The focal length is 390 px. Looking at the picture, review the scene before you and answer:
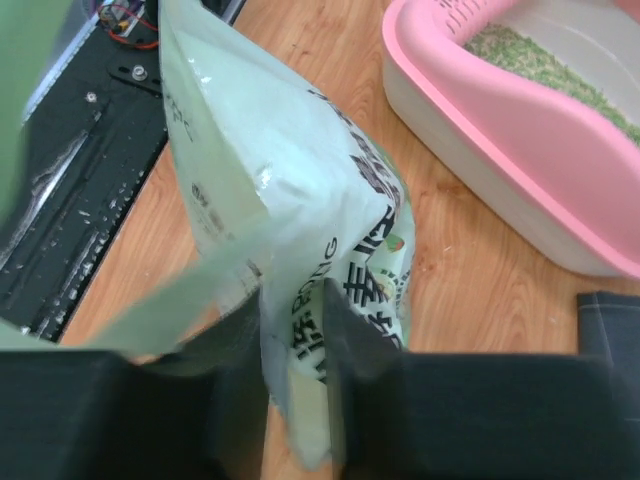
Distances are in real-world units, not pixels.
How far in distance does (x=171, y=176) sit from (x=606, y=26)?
501 mm

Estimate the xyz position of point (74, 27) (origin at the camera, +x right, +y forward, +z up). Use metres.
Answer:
(-0.251, 0.398, 0.217)

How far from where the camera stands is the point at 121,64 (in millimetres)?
387

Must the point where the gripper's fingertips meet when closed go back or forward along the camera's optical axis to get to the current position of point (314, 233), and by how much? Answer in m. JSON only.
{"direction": "back", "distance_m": 0.018}

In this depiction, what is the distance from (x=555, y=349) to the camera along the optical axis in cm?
36.3

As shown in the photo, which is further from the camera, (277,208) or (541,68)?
(541,68)

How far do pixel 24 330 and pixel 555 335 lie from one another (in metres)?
0.462

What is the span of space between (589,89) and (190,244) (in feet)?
1.657

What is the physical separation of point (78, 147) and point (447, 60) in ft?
1.101

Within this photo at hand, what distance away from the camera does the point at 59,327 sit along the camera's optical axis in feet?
1.003

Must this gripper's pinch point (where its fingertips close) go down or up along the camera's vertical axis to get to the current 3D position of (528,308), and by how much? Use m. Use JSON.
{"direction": "down", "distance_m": 0.049}

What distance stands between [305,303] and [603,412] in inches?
4.65

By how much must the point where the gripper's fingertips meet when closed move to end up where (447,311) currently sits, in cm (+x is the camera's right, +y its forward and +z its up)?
(12.7, 21.1, -4.9)

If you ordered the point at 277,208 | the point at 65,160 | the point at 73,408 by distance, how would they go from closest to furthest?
the point at 73,408 → the point at 277,208 → the point at 65,160

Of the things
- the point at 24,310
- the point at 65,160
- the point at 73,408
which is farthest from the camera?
the point at 65,160

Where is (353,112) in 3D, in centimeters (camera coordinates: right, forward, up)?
(3.9, 41.8, 13.4)

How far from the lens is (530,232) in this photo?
372 millimetres

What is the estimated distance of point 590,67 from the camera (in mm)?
469

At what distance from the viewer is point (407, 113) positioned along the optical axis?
0.396 m

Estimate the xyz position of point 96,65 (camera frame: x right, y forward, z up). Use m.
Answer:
(-0.220, 0.384, 0.172)

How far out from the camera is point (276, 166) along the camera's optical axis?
0.128 m

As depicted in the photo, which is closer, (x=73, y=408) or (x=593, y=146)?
(x=73, y=408)

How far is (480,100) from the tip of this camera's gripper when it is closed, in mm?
251

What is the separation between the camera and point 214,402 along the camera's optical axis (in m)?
0.048

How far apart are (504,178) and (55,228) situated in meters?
0.386

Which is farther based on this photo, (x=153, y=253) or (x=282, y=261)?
(x=153, y=253)

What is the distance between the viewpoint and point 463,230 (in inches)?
15.38
